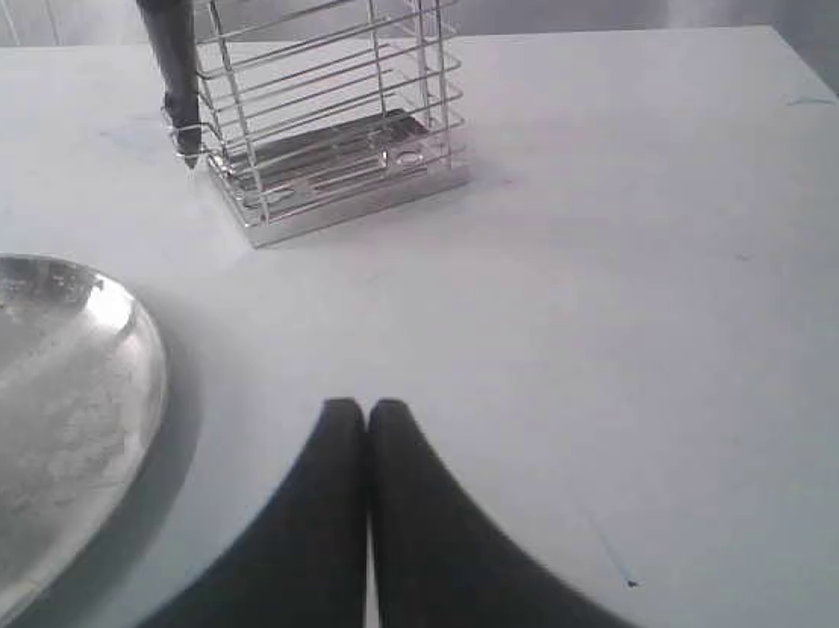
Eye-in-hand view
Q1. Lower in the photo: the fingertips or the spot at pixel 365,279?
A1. the fingertips

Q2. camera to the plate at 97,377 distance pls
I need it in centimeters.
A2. 35.3

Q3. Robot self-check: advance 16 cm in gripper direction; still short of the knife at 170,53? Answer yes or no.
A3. yes

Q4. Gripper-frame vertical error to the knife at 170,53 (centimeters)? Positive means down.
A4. -3.9

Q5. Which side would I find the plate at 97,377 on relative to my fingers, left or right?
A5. left

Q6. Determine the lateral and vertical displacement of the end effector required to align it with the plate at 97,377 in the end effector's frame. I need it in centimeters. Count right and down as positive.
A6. -12.0, 10.2

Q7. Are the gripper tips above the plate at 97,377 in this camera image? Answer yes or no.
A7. no

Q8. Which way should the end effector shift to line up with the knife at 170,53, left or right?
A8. left

